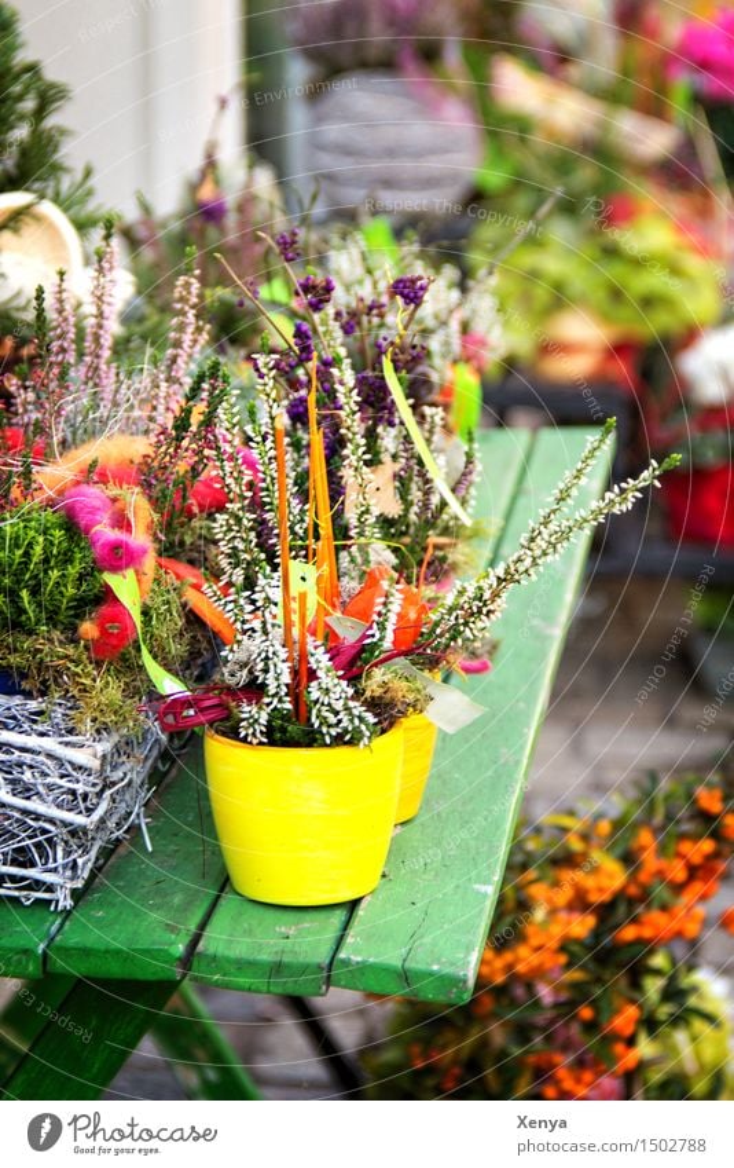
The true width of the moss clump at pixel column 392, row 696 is 0.04 meters.
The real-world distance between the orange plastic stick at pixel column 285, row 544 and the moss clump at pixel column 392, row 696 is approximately 0.12 meters.
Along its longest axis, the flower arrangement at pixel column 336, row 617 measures 0.39 meters.
